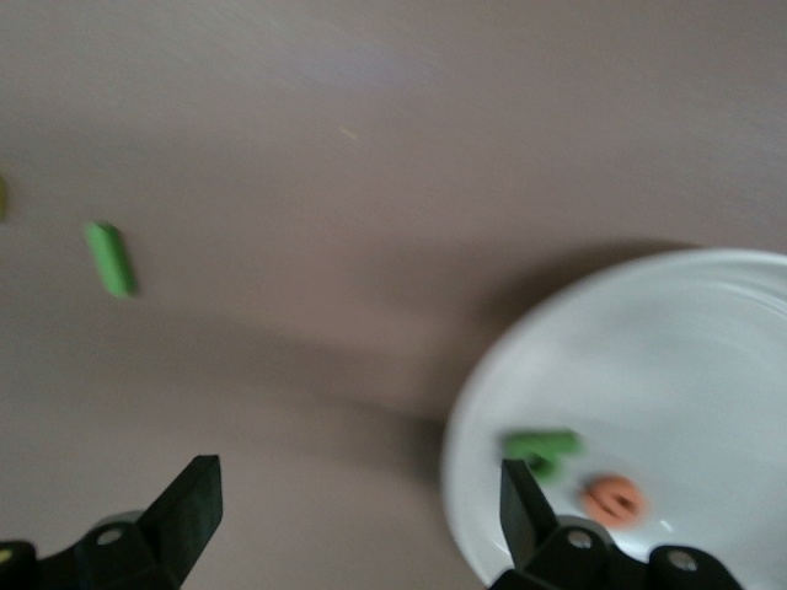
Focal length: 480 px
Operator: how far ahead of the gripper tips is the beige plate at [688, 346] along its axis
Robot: That'd be 4 centimeters.
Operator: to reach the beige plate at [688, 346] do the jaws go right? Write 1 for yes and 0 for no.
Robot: 1
